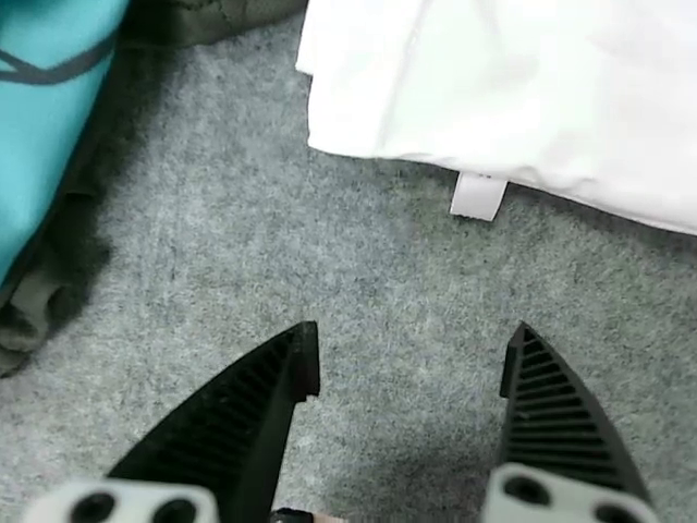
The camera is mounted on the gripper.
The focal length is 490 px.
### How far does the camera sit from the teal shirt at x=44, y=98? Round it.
13 cm

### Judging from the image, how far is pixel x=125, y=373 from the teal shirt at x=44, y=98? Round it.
11 cm

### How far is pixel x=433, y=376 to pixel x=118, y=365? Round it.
12 cm

